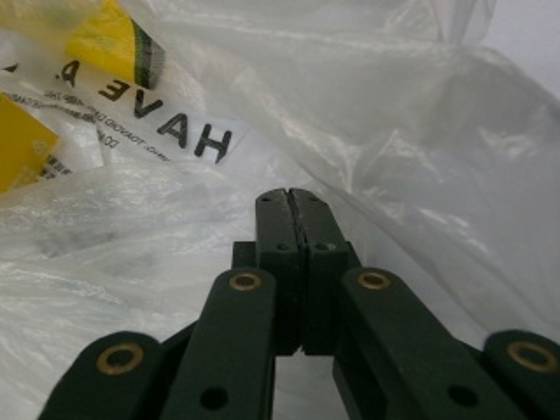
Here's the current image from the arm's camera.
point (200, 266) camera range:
11.1 centimetres
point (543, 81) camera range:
13.2 centimetres
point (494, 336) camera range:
6.1 centimetres
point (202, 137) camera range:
13.9 centimetres
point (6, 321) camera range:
10.3 centimetres
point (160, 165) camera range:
13.3 centimetres
